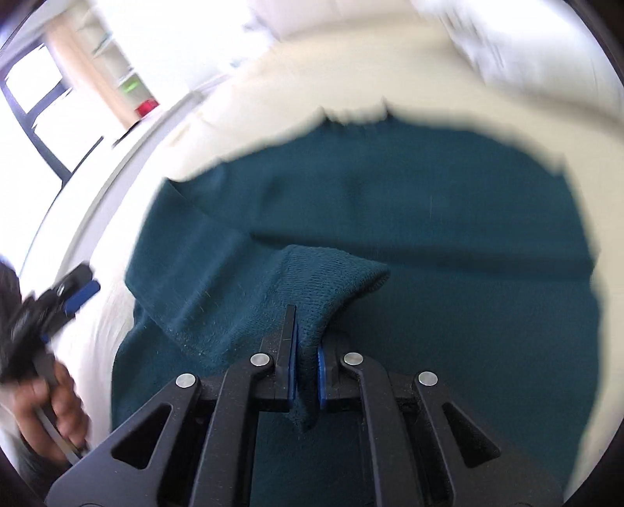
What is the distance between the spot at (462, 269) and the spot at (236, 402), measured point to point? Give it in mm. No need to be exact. Best guess: 164 millimeters.
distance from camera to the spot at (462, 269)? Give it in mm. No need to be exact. Around 149 millimeters.
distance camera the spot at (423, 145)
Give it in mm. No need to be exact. That's 227 millimeters.
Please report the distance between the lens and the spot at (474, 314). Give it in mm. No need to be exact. It's about 128 millimeters away.
